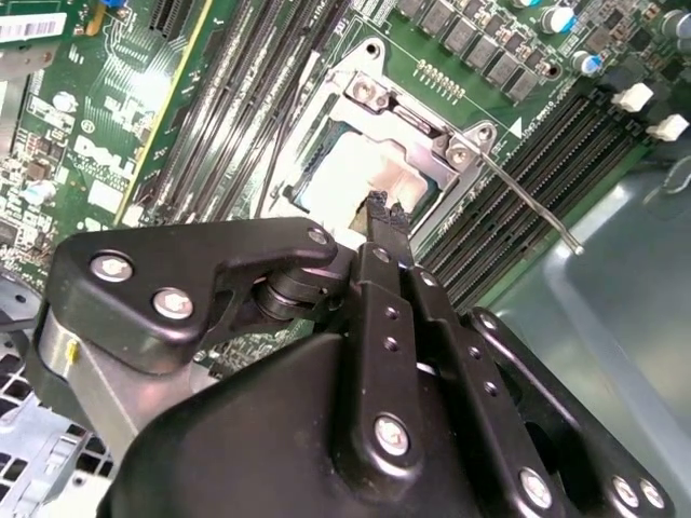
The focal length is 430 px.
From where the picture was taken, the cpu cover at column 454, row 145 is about 7 inches away.
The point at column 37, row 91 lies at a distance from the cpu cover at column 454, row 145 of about 7 inches.
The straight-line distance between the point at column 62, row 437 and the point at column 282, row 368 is 9 inches.
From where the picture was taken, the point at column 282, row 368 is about 3 inches away.
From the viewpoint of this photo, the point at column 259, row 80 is 6 inches away.
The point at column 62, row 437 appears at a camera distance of 9 inches.
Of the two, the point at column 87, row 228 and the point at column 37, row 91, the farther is the point at column 87, row 228.
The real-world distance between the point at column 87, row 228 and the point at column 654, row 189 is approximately 10 inches.
